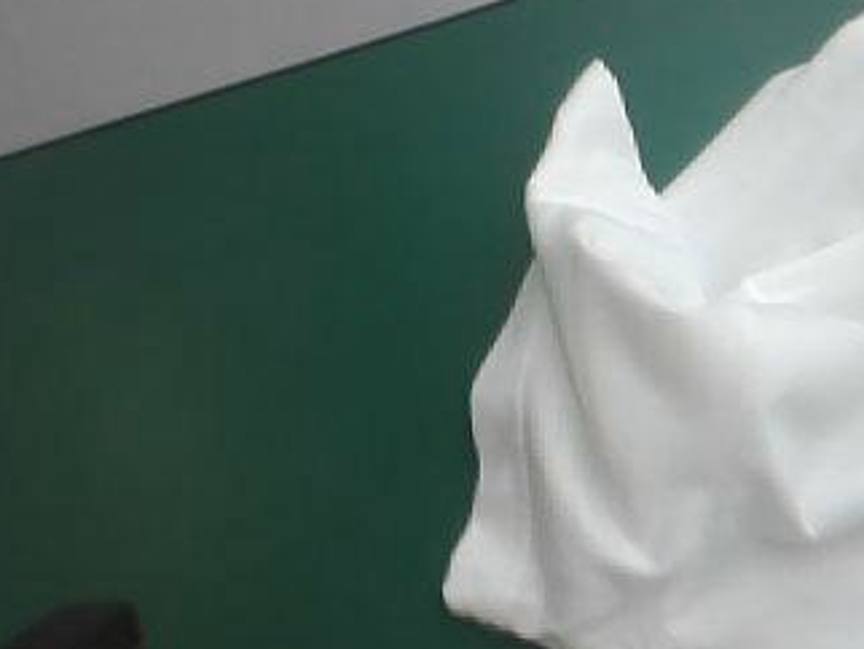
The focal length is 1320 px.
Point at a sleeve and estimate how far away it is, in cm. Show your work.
Position in the image: (591, 403)
Opposite edges: (490, 354), (719, 385)
Apparent size = sqrt((719 - 490)**2 + (385 - 354)**2) = 231 px
Actual size ~ 7.2 cm
Depth = focal length * actual size / apparent size = 1320 * 7.2 / 231 = 41.1 cm
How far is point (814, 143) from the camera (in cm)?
42.2
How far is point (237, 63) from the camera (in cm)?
47.3
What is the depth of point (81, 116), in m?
0.475
